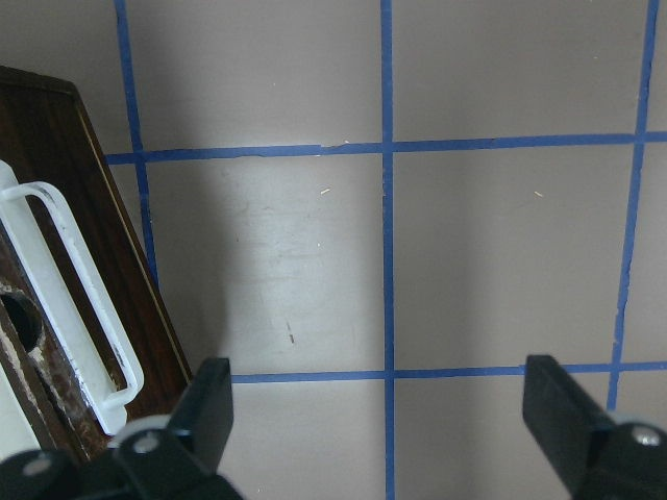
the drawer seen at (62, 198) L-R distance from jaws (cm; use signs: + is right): -19.7
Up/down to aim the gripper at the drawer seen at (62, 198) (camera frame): up
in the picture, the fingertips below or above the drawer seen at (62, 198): below
